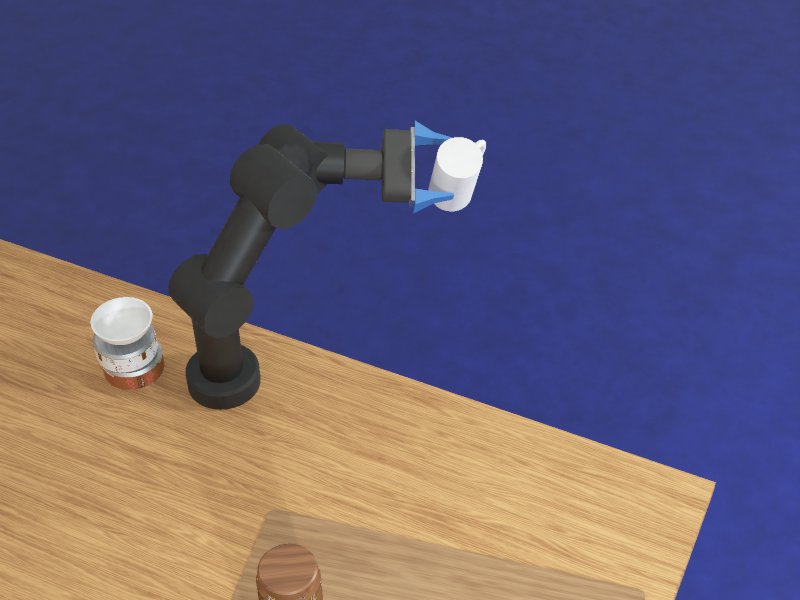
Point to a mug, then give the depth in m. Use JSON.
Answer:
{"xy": [457, 171], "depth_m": 1.839}

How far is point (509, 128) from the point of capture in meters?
3.579

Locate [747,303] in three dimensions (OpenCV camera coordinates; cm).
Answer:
(82.2, 0.8, 310.0)

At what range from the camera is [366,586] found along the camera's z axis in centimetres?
159.5

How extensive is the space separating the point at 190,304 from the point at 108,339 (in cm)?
15.4

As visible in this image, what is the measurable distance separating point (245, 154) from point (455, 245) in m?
1.628

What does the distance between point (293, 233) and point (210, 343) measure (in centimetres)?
157.2

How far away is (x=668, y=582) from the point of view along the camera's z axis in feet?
5.242

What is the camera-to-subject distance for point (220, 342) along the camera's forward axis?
5.673 ft

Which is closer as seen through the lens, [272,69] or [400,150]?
[400,150]

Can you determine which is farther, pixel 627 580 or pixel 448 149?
pixel 448 149

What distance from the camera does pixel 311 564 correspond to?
1.439 metres

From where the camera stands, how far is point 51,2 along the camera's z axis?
403.9 centimetres

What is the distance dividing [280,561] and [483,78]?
8.221ft

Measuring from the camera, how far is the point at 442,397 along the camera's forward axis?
1809mm

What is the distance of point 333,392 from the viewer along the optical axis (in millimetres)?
1817

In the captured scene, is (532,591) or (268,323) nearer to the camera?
(532,591)

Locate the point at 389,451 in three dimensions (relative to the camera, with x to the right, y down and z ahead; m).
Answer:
(-0.014, 0.202, 1.743)
